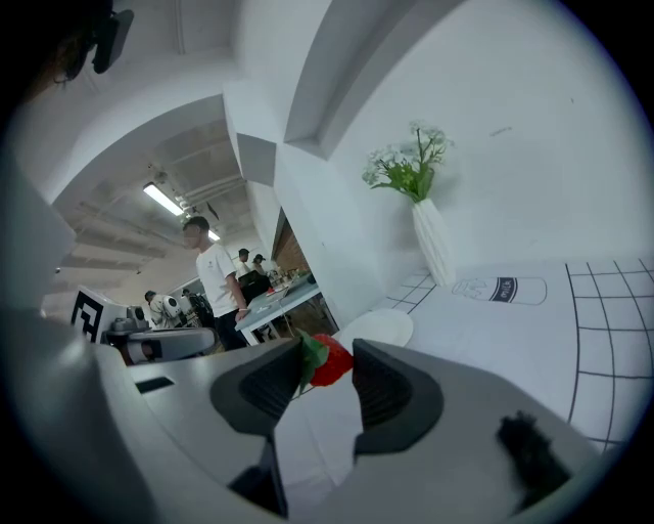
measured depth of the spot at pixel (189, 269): 4.701 meters
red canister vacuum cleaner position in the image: no red canister vacuum cleaner visible
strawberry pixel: (334, 364)
